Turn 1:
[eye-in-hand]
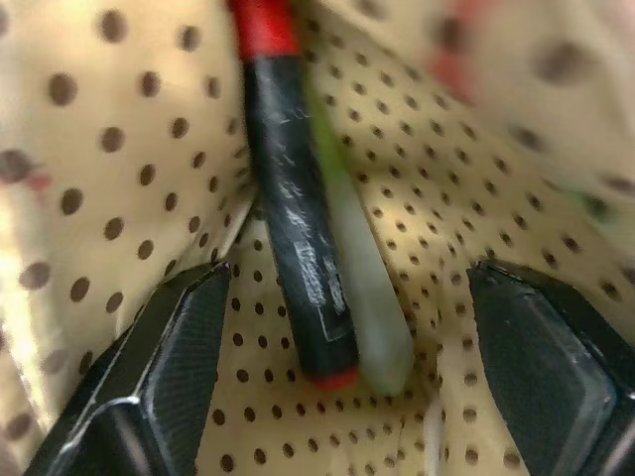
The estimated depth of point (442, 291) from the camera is 12.6 cm.
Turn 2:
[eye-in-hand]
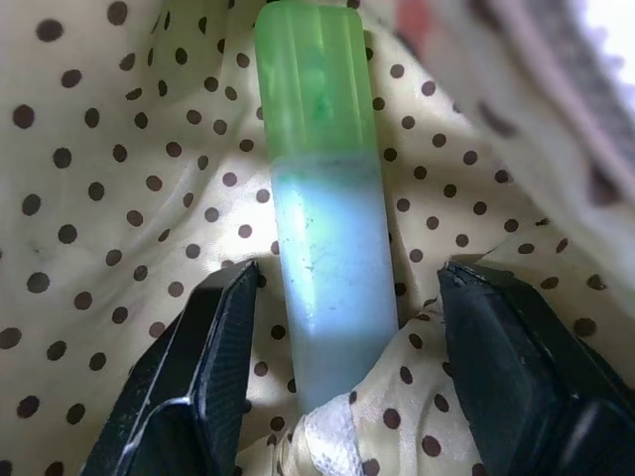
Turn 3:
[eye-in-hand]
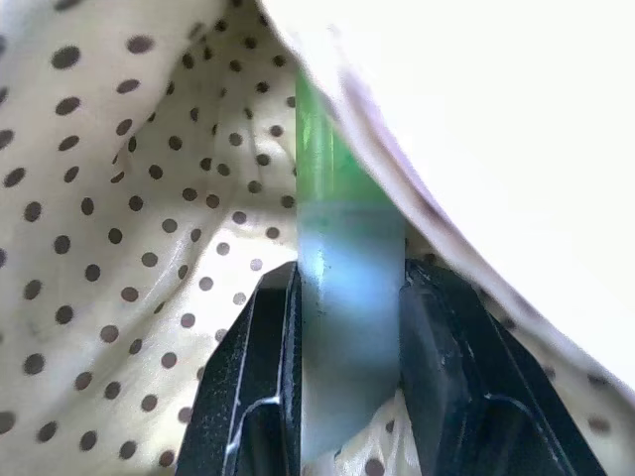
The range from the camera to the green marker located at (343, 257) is 8.6 cm.
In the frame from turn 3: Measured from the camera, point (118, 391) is 9.8 cm away.
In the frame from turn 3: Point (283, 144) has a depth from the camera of 12.0 cm.
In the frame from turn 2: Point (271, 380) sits 10.3 cm from the camera.
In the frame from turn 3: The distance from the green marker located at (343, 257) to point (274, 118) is 5.6 cm.
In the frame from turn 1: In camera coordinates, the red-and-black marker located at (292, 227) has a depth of 10.9 cm.
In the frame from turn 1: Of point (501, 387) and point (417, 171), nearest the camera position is point (501, 387).
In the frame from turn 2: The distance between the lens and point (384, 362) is 8.8 cm.
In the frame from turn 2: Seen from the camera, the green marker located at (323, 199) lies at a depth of 9.0 cm.
